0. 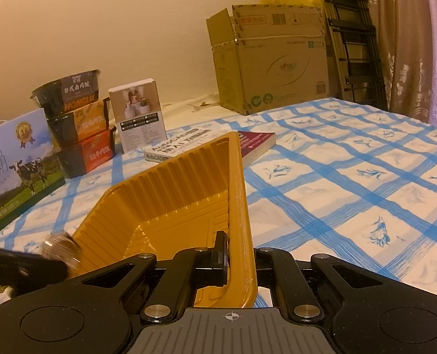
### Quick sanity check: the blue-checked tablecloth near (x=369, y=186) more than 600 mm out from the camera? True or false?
false

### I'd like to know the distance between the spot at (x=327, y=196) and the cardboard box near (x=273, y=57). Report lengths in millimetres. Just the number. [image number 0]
644

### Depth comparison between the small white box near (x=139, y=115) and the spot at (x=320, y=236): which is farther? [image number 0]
small white box near (x=139, y=115)

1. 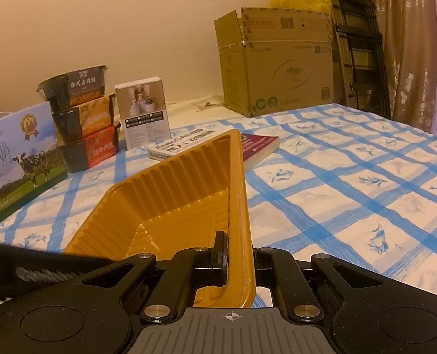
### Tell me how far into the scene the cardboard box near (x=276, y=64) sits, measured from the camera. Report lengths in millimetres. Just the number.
810

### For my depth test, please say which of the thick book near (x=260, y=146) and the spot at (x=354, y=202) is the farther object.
thick book near (x=260, y=146)

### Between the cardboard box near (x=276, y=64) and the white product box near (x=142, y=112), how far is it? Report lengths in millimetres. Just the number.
488

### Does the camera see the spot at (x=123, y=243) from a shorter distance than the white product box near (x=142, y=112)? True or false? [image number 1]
true

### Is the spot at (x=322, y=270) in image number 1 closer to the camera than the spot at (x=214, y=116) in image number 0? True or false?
true

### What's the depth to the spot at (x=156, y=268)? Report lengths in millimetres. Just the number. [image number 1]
85

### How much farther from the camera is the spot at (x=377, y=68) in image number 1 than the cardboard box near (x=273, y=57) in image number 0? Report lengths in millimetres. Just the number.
566

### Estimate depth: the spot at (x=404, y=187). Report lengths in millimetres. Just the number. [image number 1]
346

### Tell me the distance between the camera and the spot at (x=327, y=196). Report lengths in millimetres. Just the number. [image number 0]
339

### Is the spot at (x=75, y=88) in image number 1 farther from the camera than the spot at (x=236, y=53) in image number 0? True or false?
false

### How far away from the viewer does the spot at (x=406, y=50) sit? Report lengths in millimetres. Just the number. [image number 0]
1112

